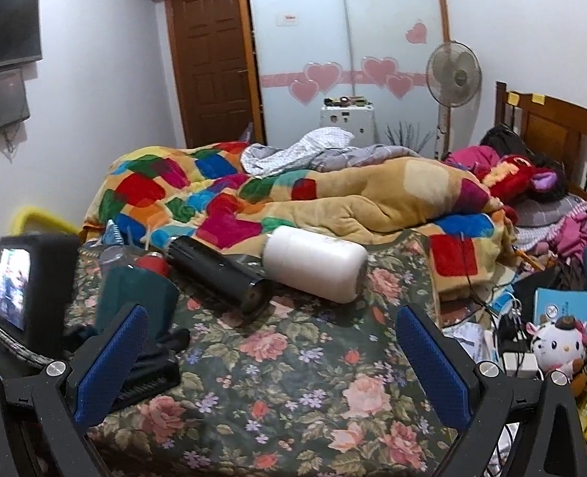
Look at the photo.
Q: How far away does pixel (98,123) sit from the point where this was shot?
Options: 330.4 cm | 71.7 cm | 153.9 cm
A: 153.9 cm
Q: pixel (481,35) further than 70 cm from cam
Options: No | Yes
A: Yes
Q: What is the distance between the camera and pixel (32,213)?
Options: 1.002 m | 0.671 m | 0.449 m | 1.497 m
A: 1.002 m
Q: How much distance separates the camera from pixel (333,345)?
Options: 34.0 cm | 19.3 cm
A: 34.0 cm
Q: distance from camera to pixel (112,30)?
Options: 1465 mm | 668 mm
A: 1465 mm
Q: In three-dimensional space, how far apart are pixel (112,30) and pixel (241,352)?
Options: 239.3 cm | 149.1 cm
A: 239.3 cm
